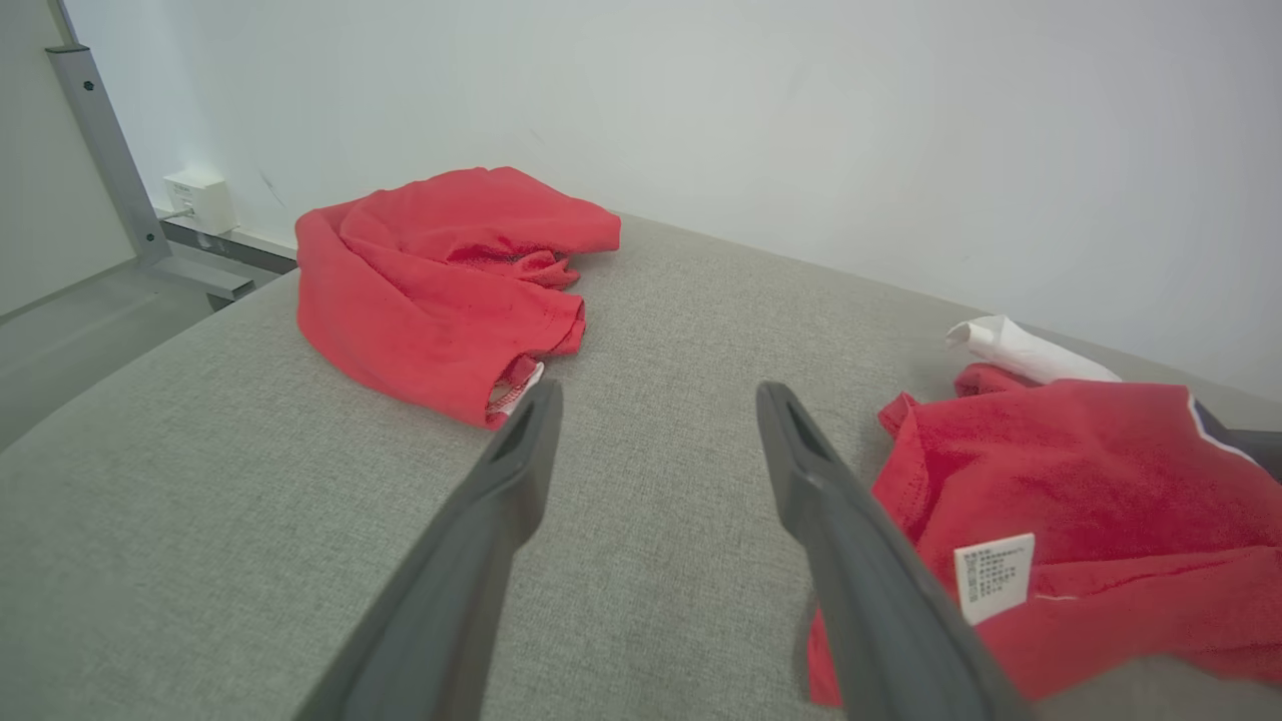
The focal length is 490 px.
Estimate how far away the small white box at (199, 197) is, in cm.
75.7
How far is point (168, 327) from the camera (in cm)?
72.7
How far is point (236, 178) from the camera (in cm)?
76.7
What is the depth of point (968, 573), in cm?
15.3
